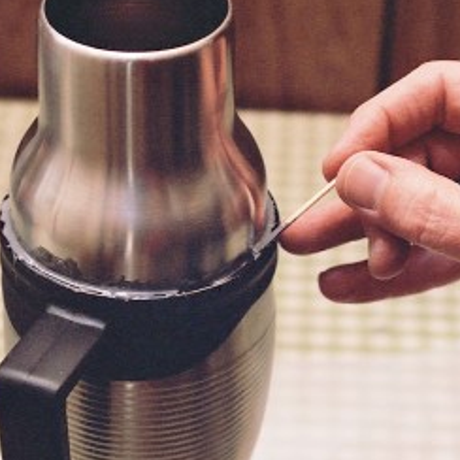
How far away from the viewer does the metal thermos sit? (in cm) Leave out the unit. 68.9
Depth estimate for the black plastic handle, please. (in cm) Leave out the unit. 67.2
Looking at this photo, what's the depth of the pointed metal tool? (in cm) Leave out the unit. 73.5
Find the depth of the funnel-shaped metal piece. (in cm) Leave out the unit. 67.5
